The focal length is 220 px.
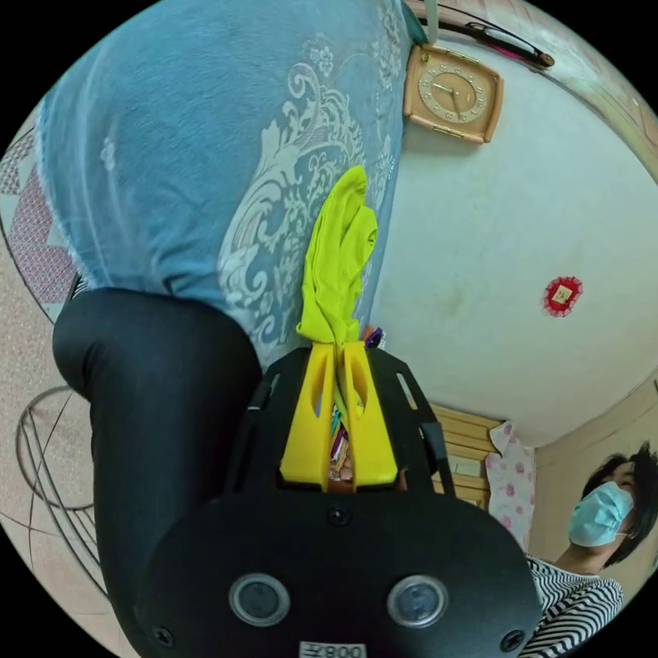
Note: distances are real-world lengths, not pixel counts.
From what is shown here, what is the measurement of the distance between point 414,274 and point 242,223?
1635 millimetres

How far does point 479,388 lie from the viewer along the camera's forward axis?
7.140 feet

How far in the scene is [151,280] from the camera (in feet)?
0.651

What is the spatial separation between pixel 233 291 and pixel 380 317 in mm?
1919

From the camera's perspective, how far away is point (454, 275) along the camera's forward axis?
1477mm

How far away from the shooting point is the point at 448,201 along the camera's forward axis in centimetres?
114.4

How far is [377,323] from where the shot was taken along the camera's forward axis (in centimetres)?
211.0

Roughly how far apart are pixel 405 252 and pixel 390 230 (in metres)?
0.198

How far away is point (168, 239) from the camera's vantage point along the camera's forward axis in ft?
0.533

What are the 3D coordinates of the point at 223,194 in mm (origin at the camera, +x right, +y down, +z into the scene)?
(-94, -121, 165)

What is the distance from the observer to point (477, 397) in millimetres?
2294

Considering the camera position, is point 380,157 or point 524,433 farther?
point 524,433

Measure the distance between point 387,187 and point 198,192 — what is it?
1.073m

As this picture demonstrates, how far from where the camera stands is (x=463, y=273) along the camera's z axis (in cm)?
143.9

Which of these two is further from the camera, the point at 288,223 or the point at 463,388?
the point at 463,388

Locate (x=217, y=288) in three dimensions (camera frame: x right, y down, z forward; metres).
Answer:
(-0.121, -0.045, 0.222)

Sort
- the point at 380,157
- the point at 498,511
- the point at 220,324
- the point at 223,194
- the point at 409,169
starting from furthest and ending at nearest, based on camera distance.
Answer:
1. the point at 498,511
2. the point at 409,169
3. the point at 380,157
4. the point at 220,324
5. the point at 223,194

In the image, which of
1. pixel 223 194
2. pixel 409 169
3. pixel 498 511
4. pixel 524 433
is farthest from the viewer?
pixel 524 433

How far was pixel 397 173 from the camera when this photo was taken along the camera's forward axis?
3.623 ft

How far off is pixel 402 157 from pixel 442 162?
24.7 cm

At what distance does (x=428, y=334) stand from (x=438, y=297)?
0.436 metres

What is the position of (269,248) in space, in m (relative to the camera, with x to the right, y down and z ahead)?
(-0.074, -0.102, 0.263)

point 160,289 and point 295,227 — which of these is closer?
point 160,289
